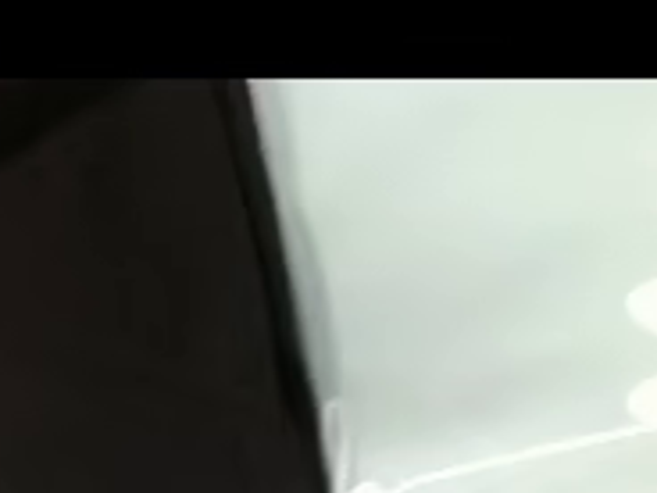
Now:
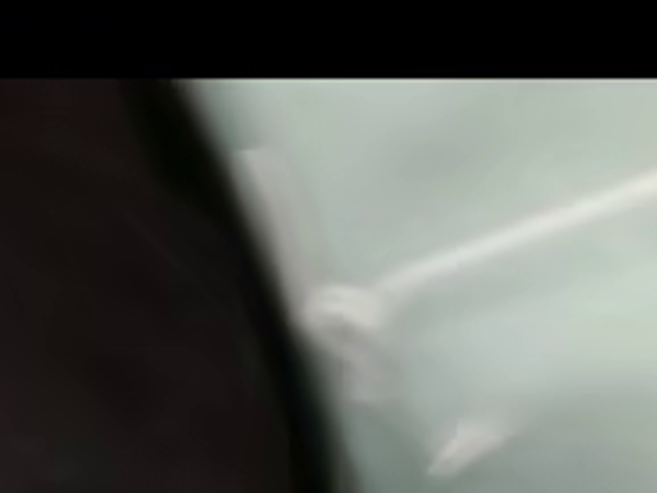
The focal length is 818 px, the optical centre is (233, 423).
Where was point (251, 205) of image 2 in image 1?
[314, 415]
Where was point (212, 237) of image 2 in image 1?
[281, 432]
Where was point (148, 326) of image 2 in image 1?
[219, 486]
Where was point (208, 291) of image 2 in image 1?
[270, 466]
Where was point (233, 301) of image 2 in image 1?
[287, 475]
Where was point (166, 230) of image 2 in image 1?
[249, 424]
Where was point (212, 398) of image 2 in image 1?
out of view
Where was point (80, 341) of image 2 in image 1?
out of view
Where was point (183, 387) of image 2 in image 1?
out of view
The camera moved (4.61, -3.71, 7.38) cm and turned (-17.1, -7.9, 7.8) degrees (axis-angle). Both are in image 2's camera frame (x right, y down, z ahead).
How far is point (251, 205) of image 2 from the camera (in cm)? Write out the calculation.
Match in image 1: (314, 415)
Lens distortion: small
Corrected for the turn = (314, 415) rotated by (17.1, 7.9, -7.8) degrees = (419, 139)
Shift in x = 419 − 251 = 168 px
Pixels from centre = 419 − 233 = 186 px
Depth = (focal length × move right − pixels from centre × move ahead) ÷ shift = (818 × 4.61 − 186 × 7.38) ÷ 168 = (3770.98 − 1372.68) ÷ 168 = 2398.3 ÷ 168 = 14.3 cm
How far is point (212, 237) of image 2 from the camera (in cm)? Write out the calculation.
Match in image 1: (281, 432)
Lens distortion: small
Corrected for the turn = (281, 432) rotated by (17.1, 7.9, -7.8) degrees = (384, 164)
Shift in x = 384 − 212 = 172 px
Pixels from centre = 384 − 233 = 151 px
Depth = (focal length × move right − pixels from centre × move ahead) ÷ shift = (818 × 4.61 − 151 × 7.38) ÷ 172 = (3770.98 − 1114.38) ÷ 172 = 2656.6 ÷ 172 = 15.4 cm
